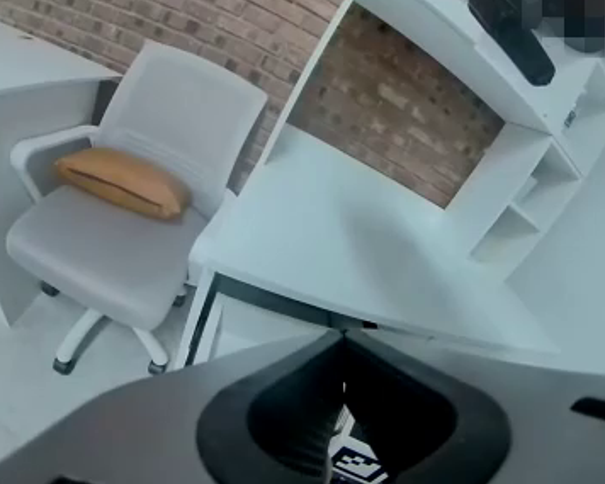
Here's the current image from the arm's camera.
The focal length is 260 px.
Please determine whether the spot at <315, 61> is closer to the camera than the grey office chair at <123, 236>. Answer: yep
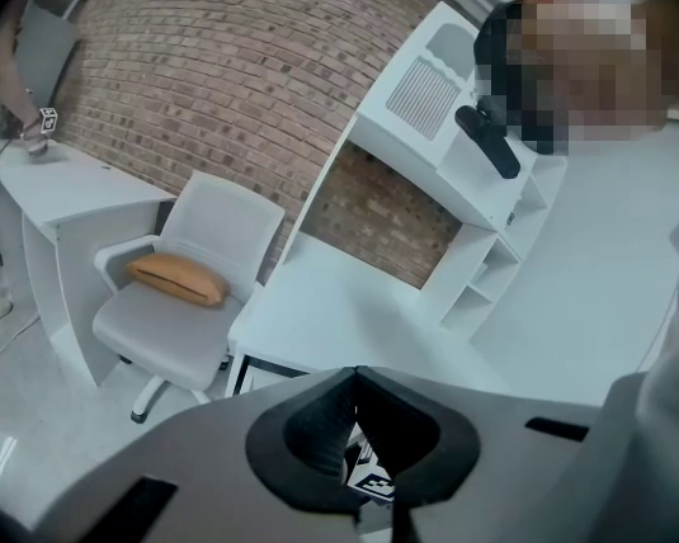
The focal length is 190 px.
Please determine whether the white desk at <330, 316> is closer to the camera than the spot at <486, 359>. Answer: yep
